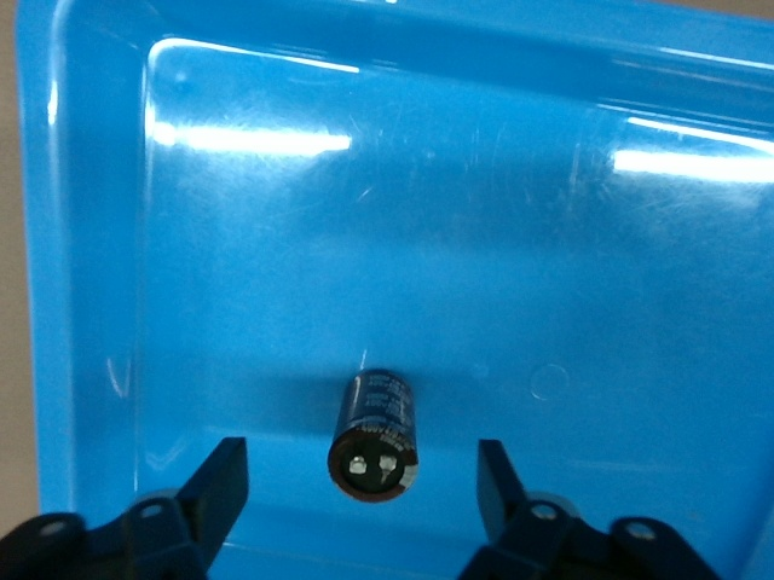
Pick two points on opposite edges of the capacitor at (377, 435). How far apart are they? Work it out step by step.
Real size ≈ 2.8 cm
Endpoints: (334, 435), (415, 435)
Size in pixels = 415 - 334 = 81 px
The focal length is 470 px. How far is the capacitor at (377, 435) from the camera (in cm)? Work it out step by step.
Depth = focal length * real size / size in pixels = 470 * 2.8 / 81 = 16.2 cm
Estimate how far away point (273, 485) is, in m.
0.210
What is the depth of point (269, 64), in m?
0.164
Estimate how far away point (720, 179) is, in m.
0.172
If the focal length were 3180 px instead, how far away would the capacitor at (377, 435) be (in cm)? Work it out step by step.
Depth = focal length * real size / size in pixels = 3180 * 2.8 / 81 = 109.9 cm
